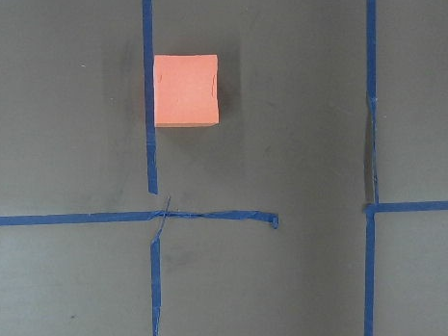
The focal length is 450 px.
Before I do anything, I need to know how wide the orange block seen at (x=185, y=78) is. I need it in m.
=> 0.058
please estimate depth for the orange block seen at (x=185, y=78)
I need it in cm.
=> 41.9
